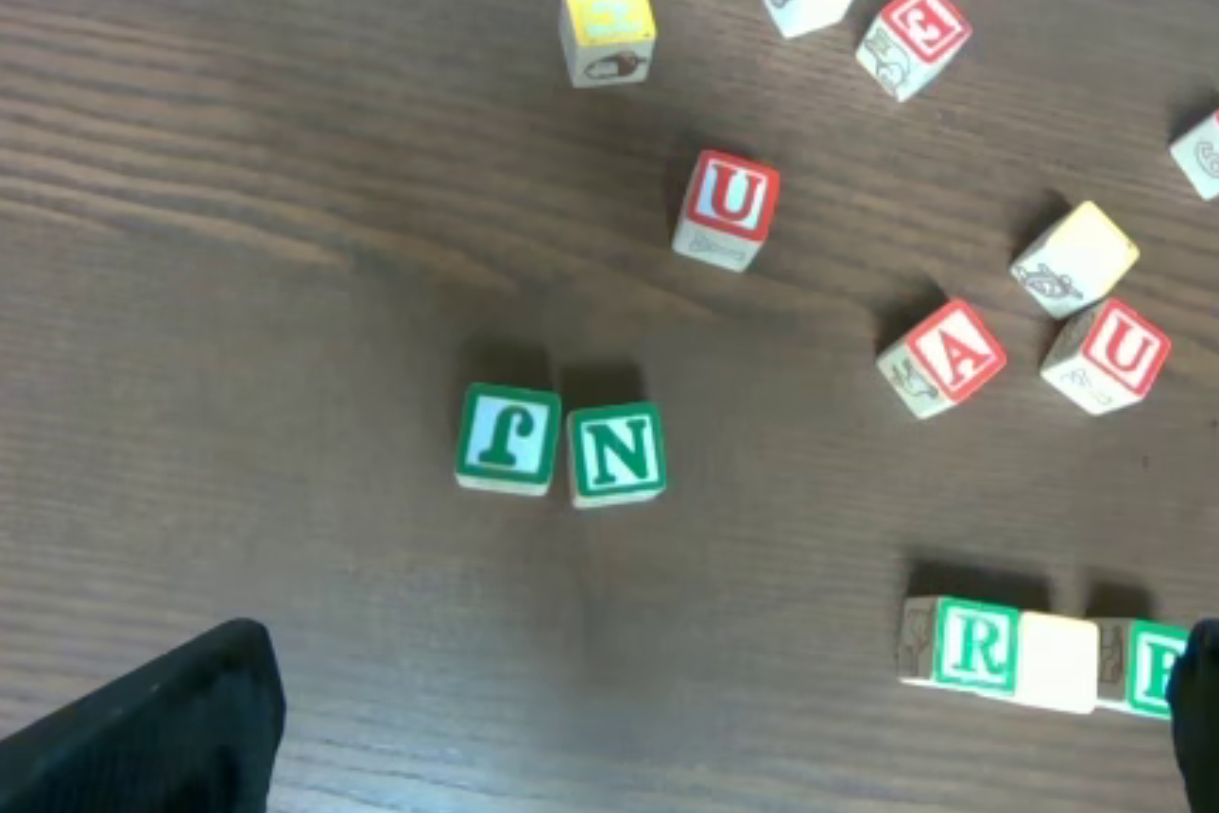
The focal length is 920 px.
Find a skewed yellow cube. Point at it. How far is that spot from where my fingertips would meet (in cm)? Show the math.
Where the fingertips would meet: at (708, 675), depth ≈ 9.5 cm
Skewed yellow cube: at (608, 18), depth ≈ 34.1 cm
Ahead = object depth − fingertip depth = 34.1 − 9.5 = 24.6 cm
Right of the fingertips ≈ -4.0 cm
Down from the fingertips ≈ -15.7 cm
Straight-line distance = √(ahead² + right² + down²) = √(24.6² + (-4.0)² + (-15.7)²) = 29.5 cm
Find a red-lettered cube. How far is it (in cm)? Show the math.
Position in the image: (948, 358)
Opposite edges: (900, 393), (986, 328)
Size in pixels = √((986 − 900)² + (393 − 328)²) = 108 px
Physical size ≈ 3.9 cm
Depth = focal length × physical size ÷ size in pixels = 920 × 3.9 ÷ 108 = 33.2 cm
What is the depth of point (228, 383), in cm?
30.9
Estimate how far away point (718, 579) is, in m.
0.33
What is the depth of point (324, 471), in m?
0.31
